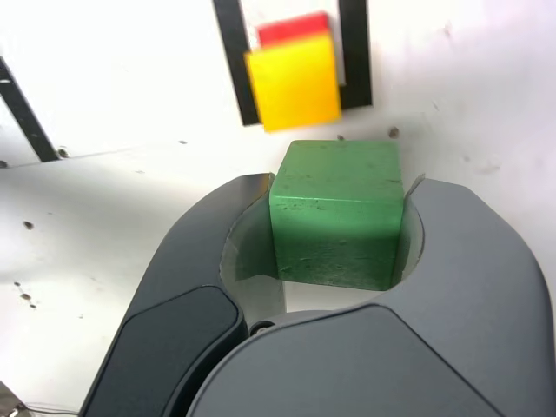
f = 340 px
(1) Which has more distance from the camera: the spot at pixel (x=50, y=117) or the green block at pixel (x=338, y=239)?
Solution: spot at pixel (x=50, y=117)
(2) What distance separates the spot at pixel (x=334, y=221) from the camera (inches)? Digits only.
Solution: 4.1
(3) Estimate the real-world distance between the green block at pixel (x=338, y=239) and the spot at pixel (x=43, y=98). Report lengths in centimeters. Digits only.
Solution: 27.7
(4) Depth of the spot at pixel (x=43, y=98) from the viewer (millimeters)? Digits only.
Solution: 268
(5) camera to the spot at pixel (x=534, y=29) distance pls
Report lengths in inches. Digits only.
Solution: 8.2
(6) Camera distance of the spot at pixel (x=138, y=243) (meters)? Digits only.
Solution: 0.338
